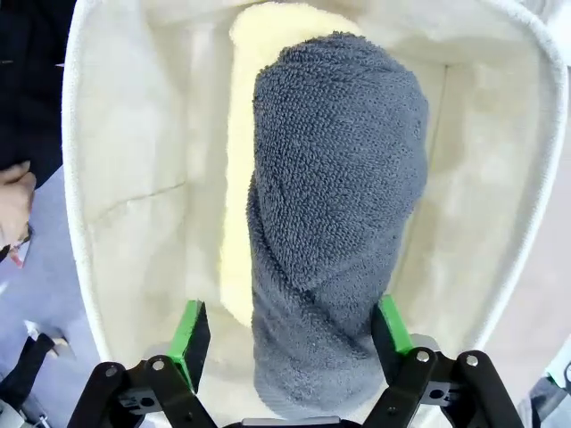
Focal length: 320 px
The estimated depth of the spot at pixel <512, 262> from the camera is 0.13 m.
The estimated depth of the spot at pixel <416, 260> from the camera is 0.26 m.
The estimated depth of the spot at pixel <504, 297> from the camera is 0.13 m.
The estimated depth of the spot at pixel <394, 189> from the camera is 0.11 m.
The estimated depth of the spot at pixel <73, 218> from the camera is 0.13 m.
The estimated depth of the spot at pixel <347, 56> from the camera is 0.10 m.
